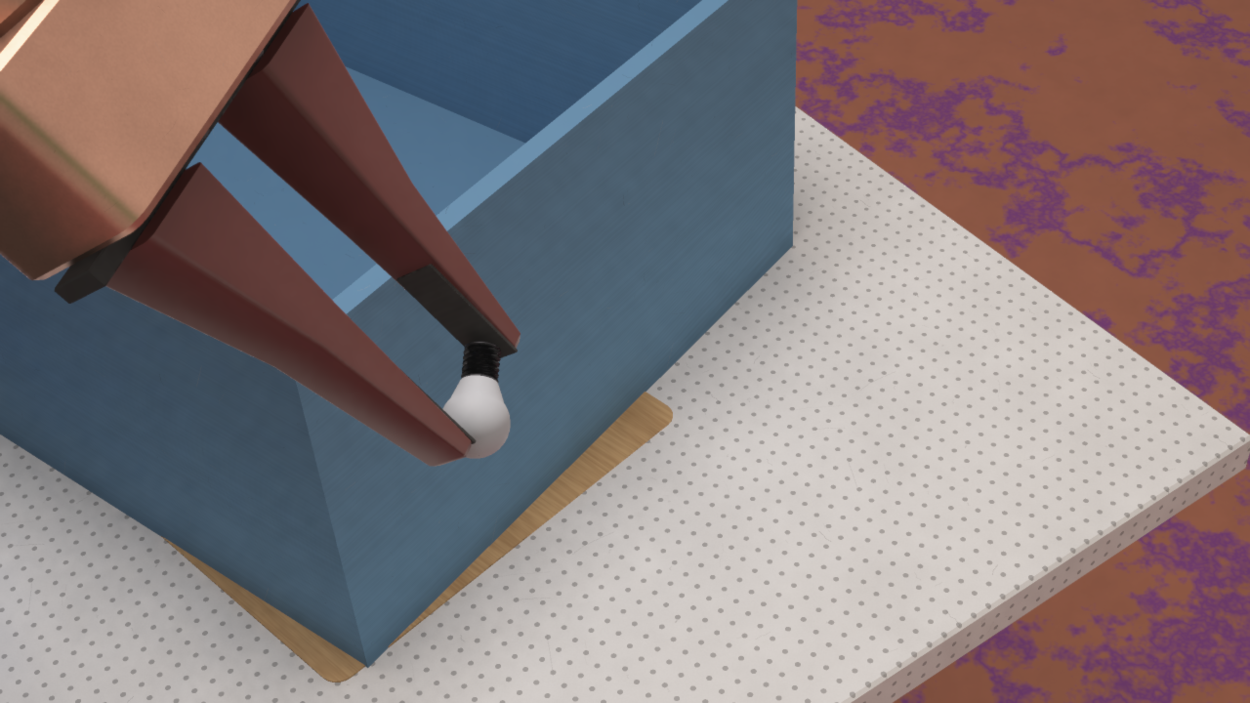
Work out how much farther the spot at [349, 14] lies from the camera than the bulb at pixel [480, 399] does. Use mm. 722
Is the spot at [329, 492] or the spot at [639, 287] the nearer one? spot at [329, 492]
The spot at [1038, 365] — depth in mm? 1044
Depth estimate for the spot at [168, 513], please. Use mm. 954
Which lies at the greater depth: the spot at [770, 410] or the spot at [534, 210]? spot at [770, 410]
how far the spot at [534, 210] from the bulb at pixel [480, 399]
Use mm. 342
